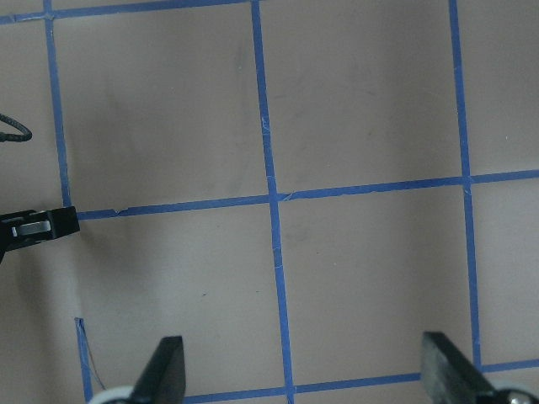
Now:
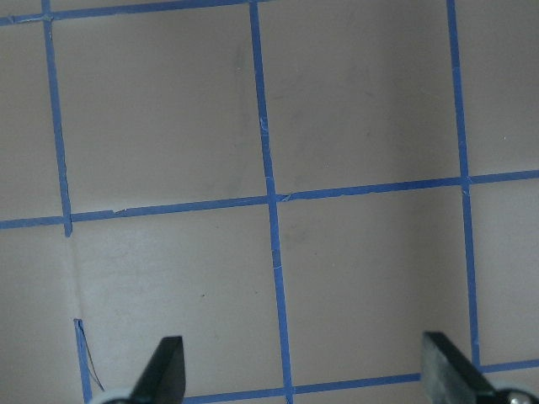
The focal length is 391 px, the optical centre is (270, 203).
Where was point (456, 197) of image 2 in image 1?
[458, 196]
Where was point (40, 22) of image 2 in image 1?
[42, 20]
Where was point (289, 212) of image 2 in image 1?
[290, 211]
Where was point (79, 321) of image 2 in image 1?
[80, 320]
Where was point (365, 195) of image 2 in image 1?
[366, 195]
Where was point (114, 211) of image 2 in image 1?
[116, 210]
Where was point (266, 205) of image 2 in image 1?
[267, 204]
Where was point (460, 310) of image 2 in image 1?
[461, 309]
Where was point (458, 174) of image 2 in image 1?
[460, 174]
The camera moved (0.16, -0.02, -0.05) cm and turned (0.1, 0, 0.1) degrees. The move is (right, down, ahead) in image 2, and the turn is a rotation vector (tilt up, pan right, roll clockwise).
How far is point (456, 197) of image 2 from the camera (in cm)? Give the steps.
In image 1: (458, 196)
Lens distortion: small
With the camera's turn undone = (458, 196) rotated by (-0.1, 0, -0.1) degrees = (458, 196)
Shift in x = 458 − 456 = 2 px, too small to triangulate
Depth by eye ≈ 48.4 cm
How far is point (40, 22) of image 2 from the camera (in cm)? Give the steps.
In image 1: (42, 20)
Lens distortion: small
With the camera's turn undone = (42, 20) rotated by (-0.1, 0, -0.1) degrees = (42, 21)
Shift in x = 42 − 40 = 2 px, too small to triangulate
Depth by eye ≈ 45.8 cm
